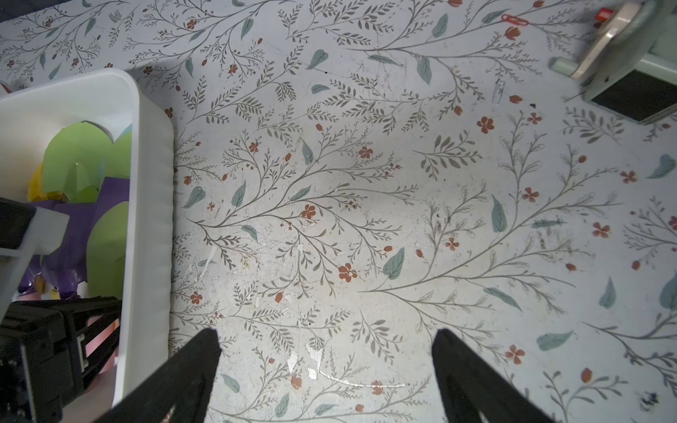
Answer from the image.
### Tell me if the point at (260, 212) is nearer to the camera than 5 in. Answer yes or no.
no

### Could you tell me how far apart the point at (190, 163) and the point at (550, 111) really are (inches)? Round it.
16 in

### What's the camera's distance to the point at (190, 163) (inches)? Round it.
12 in

### Is the point at (88, 15) less than 7 in out from the lens? Answer yes or no.
no

### How far does the point at (354, 42) sit from the point at (88, 15) (inches)? Round it.
18 in

